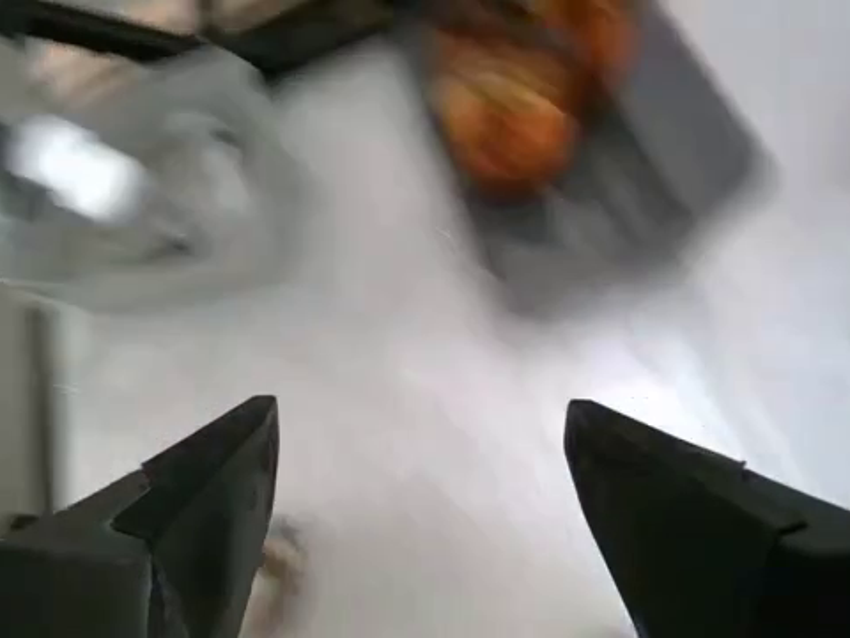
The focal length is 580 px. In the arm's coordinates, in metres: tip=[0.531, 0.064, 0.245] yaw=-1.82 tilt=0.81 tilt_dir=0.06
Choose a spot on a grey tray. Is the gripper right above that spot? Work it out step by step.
Grey tray: pixel (631, 123)
Going straight down, the gripper lands at: (518, 514)
Gap right in the image ~ 0.093 m
Gap up in the image ~ 0.230 m
Image right, in the arm's axes = (cos(yaw), sin(yaw)) = (cos(-1.82), sin(-1.82)) = (-0.247, -0.969)
Image up, in the arm's axes = (-sin(yaw), cos(yaw)) = (0.969, -0.247)
Move = gap right * image right + gap up * image up = 0.093 * (-0.247, -0.969) + 0.230 * (0.969, -0.247) = (0.200, -0.147) m
Goal = tip + move = (0.531, 0.064) + (0.200, -0.147) = (0.731, -0.083) m
Distance to move = sqrt(0.200**2 + (-0.147)**2) = 0.248 m
Lined up (within 0.02 m)? 0.248 >= 0.02, so no
